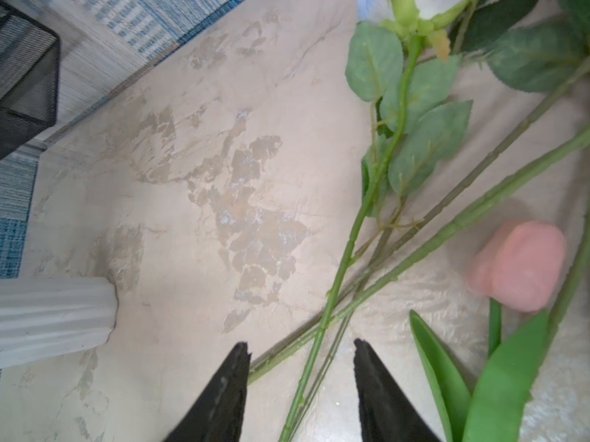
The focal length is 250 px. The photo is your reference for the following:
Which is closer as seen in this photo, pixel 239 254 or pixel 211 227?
pixel 239 254

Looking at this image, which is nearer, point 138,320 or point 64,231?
point 138,320

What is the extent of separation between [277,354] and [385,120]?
0.177 m

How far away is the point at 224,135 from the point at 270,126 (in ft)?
0.195

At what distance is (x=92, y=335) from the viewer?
0.298 metres

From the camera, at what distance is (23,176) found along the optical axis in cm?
59.5

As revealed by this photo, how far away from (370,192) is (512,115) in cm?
9.3

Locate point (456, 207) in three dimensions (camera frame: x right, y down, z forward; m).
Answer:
(0.100, -0.008, 0.151)

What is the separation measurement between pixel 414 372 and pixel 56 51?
51.5 cm

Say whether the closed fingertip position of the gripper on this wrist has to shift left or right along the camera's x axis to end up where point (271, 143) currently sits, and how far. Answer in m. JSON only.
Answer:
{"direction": "left", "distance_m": 0.023}

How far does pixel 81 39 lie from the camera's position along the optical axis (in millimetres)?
367

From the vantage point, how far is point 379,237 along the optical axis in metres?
0.172

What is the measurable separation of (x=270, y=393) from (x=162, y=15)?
1.446 ft

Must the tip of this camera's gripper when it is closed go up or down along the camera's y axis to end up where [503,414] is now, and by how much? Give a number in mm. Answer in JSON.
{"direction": "down", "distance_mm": 32}

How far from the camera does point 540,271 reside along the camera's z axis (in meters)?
0.108

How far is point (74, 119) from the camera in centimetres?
50.5

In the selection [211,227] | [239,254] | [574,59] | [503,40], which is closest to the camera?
[574,59]

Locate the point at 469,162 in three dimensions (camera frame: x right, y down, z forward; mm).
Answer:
(109, -34, 151)

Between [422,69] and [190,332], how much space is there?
0.921 ft

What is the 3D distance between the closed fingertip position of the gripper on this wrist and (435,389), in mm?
89

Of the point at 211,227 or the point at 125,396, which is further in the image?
the point at 125,396

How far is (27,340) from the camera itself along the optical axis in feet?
0.821

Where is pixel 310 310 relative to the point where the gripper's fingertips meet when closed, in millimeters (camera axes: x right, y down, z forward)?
(10, 14, 95)

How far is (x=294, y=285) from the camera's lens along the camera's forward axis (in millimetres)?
199

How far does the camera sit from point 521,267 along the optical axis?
11.0 cm

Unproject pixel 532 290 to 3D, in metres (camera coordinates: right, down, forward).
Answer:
(0.106, 0.029, 0.108)

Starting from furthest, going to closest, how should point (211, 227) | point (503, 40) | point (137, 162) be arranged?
1. point (137, 162)
2. point (211, 227)
3. point (503, 40)
